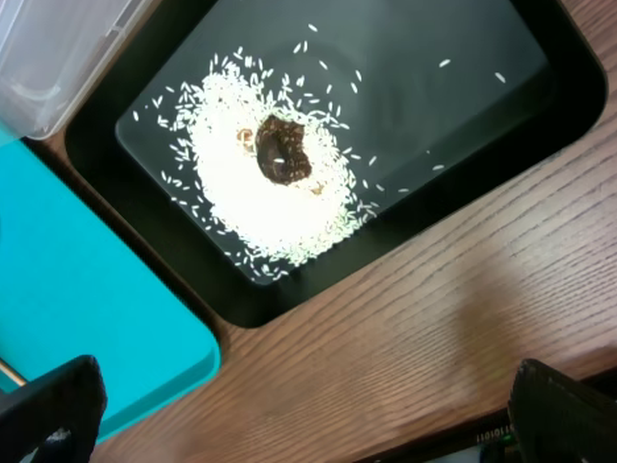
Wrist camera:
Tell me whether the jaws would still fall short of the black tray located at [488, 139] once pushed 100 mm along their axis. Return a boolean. true
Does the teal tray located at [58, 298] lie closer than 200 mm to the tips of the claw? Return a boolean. false
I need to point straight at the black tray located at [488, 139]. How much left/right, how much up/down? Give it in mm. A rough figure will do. right: 106, up: 13
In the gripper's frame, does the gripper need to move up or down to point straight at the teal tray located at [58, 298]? down
